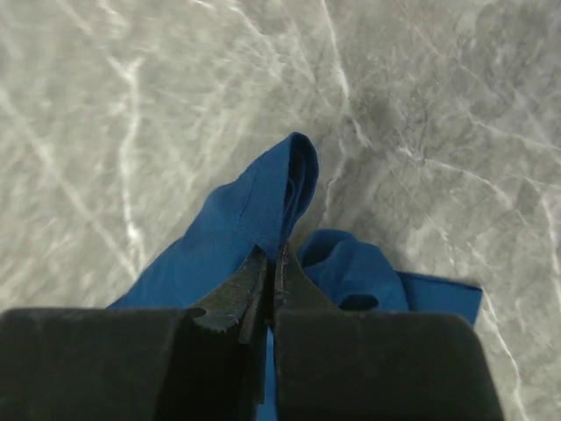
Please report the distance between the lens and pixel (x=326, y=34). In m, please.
About 0.242 m.
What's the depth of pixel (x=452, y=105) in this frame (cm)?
About 23.0 cm.
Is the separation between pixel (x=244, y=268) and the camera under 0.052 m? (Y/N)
N.
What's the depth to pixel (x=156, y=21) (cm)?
About 27.2 cm.
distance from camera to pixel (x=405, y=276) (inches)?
About 9.9 in.
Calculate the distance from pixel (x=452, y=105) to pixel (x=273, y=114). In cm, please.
About 12.5 cm.
